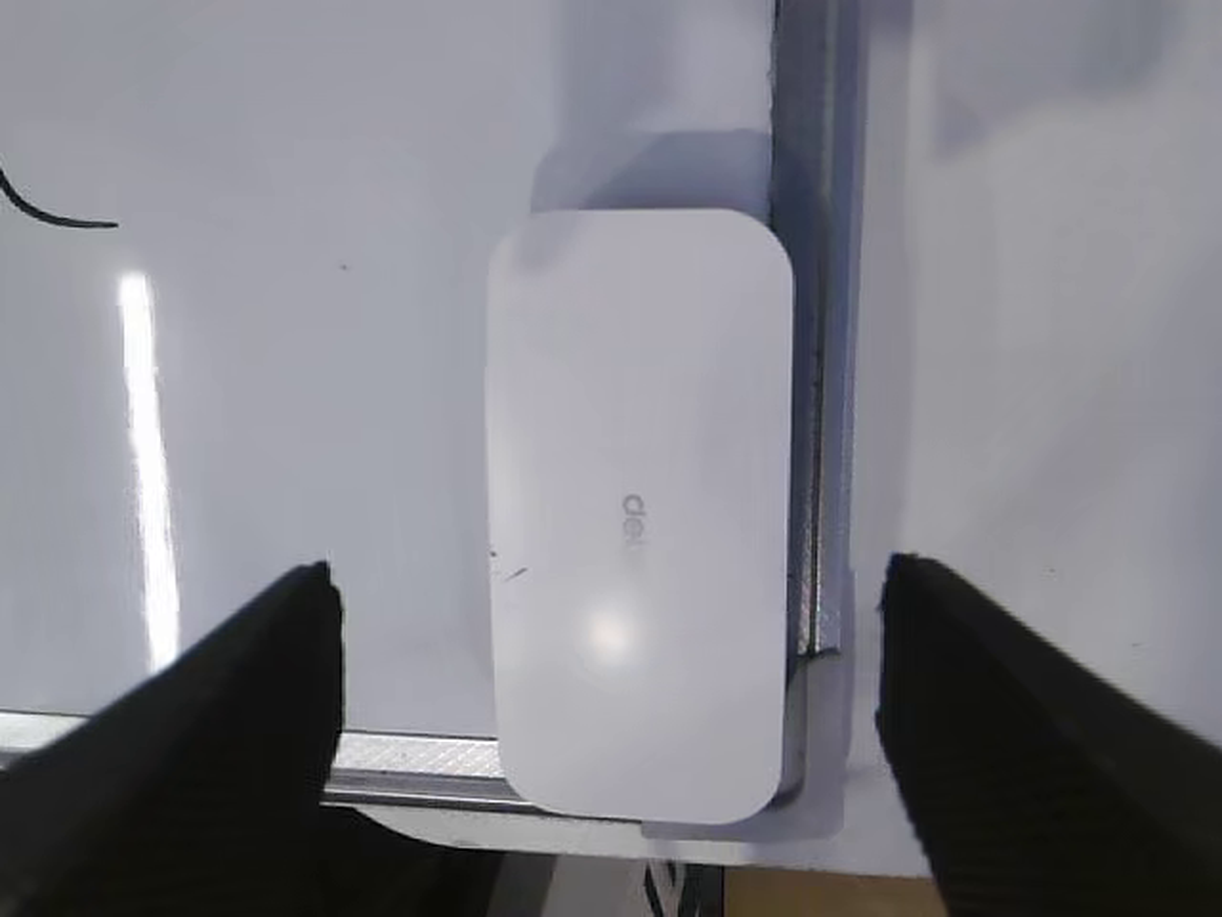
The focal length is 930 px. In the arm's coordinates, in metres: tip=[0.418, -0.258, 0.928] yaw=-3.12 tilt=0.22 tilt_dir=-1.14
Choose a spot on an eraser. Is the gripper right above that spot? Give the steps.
Eraser: at (640, 518)
Where the gripper would land: (629, 482)
Offset right in the image ≈ 0.002 m
Offset up in the image ≈ -0.007 m
Image right, in the arm's axes = (cos(yaw), sin(yaw)) = (cos(-3.12), sin(-3.12)) = (-1.000, -0.022)
Image up, in the arm's axes = (-sin(yaw), cos(yaw)) = (0.022, -1.000)
Move = offset right * image right + offset up * image up = 0.002 * (-1.000, -0.022) + (-0.007) * (0.022, -1.000) = (-0.002, 0.007) m
Target = tip + move = (0.418, -0.258) + (-0.002, 0.007) = (0.416, -0.251) m
Distance to move = sqrt((-0.002)^2 + 0.007^2) = 0.007 m
Lined up (within 0.02 m)? 0.007 < 0.02, so yes
